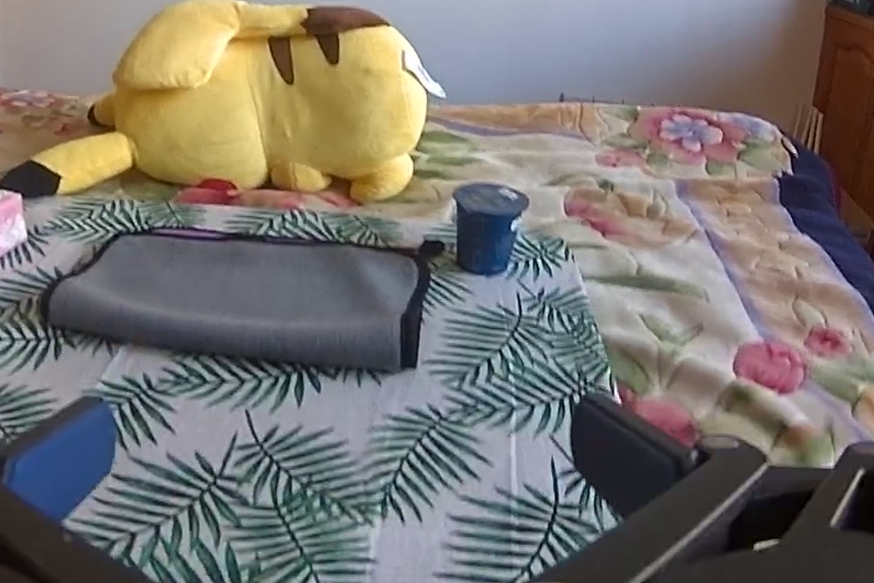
**Question:** With pixel x increasing to the right, is the yellow plush toy's x-coordinate minus the image centre's x positive or negative?
**Answer:** negative

**Question:** Poking the dark blue cup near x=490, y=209 so it drifts away from the yellow plush toy: left or right side, as the camera sees it?
**Answer:** left

